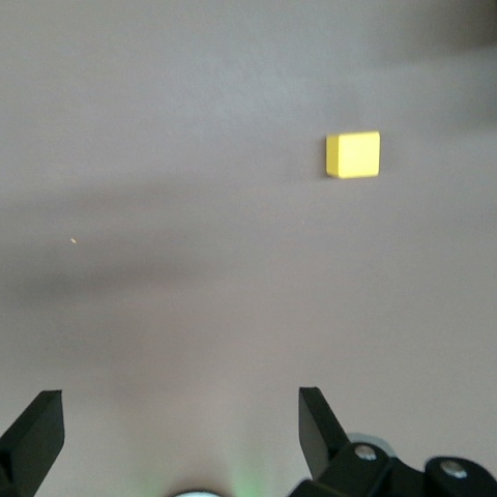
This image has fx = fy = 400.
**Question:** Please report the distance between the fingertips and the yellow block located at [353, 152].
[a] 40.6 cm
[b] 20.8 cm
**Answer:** a

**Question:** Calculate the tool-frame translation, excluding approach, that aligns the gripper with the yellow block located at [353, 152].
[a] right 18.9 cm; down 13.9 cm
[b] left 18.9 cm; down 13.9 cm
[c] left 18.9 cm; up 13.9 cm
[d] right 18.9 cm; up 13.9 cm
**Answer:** d

